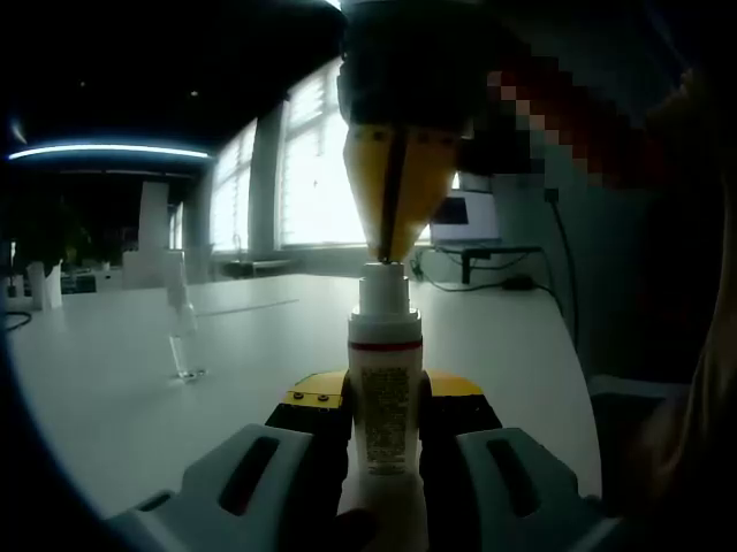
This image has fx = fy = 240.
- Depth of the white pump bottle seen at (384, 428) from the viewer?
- 8.5cm
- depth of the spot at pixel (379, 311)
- 8.7cm
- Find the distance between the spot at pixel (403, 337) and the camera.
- 8.4cm
